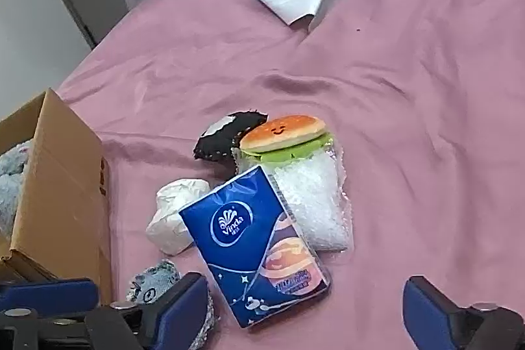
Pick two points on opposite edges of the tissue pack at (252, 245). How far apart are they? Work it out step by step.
Real size ≈ 6.9 cm
Edge pixels: (219, 187), (287, 307)
Size in the image = √((287 − 219)² + (307 − 187)²) = 138 px
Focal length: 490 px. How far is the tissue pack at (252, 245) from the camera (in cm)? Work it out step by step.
Distance from the camera = focal length × real size ÷ size in the image = 490 × 6.9 ÷ 138 = 24.5 cm
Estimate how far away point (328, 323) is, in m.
0.235
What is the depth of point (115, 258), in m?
0.326
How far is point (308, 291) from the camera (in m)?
0.238
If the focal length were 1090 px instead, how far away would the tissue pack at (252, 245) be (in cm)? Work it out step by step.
Distance from the camera = focal length × real size ÷ size in the image = 1090 × 6.9 ÷ 138 = 54.5 cm
